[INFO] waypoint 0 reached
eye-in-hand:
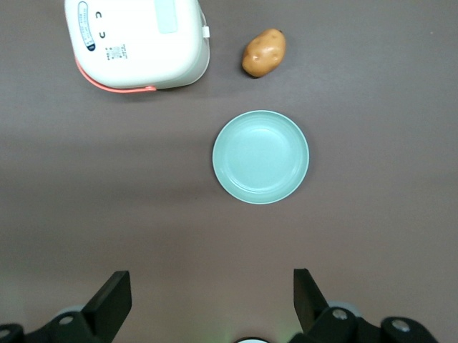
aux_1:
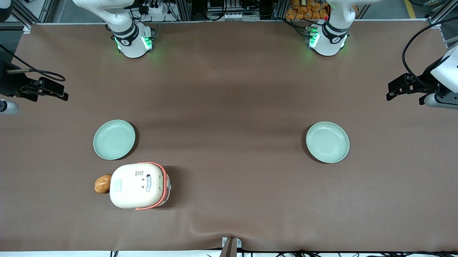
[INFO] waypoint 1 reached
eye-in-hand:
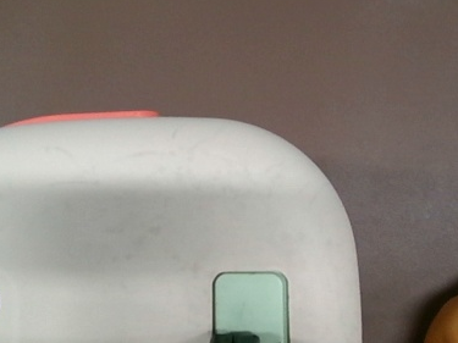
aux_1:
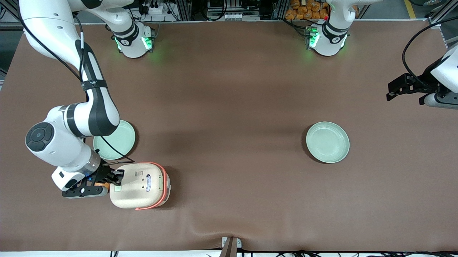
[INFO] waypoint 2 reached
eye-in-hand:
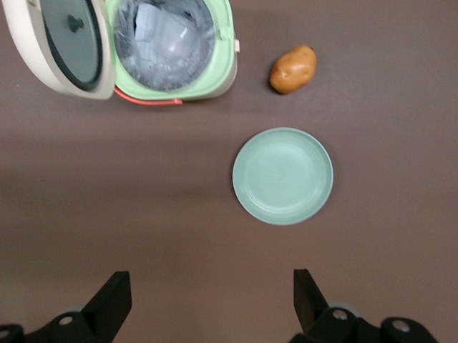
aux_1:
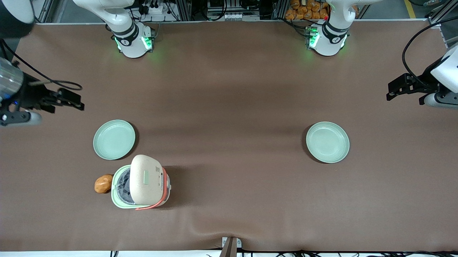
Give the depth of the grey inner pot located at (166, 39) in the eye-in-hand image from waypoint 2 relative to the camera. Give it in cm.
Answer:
35.9
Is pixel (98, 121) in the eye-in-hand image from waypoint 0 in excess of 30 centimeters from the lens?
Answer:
Yes.
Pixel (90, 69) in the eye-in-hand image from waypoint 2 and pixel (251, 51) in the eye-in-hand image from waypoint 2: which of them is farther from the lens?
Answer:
pixel (251, 51) in the eye-in-hand image from waypoint 2
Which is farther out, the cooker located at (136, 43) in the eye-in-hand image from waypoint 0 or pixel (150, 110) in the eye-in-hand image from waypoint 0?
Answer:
pixel (150, 110) in the eye-in-hand image from waypoint 0
